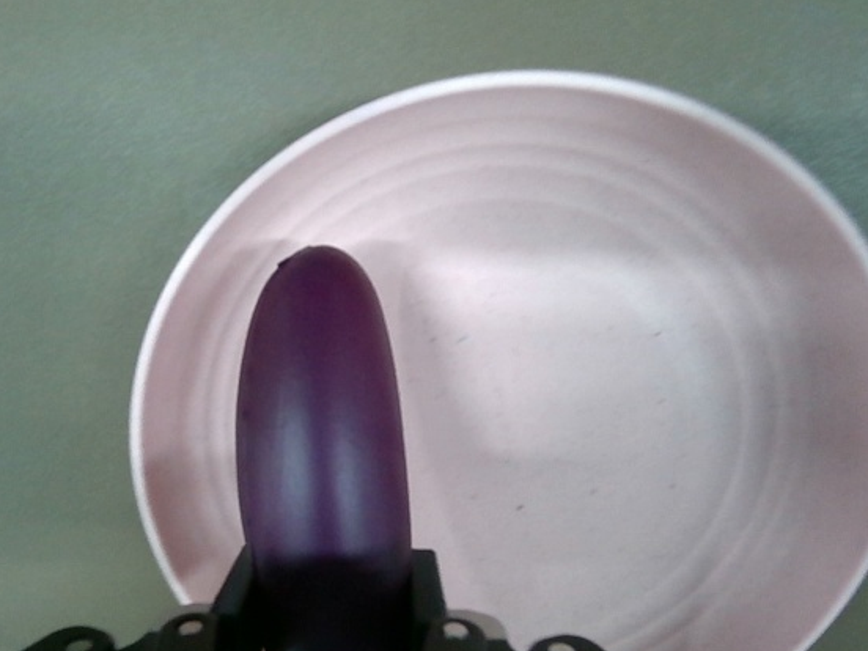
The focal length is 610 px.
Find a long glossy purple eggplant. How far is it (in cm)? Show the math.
Pixel: (324, 500)
Opposite edges: (239, 503), (406, 491)
Apparent size = sqrt((406 - 239)^2 + (503 - 491)^2) = 167 px
Actual size ≈ 3.7 cm
Distance = focal length * actual size / apparent size = 610 * 3.7 / 167 = 13.5 cm
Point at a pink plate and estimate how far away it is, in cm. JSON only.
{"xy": [628, 296], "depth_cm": 16.3}
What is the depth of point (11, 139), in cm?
16.5
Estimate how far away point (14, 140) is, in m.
0.165
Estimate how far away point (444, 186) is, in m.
0.152
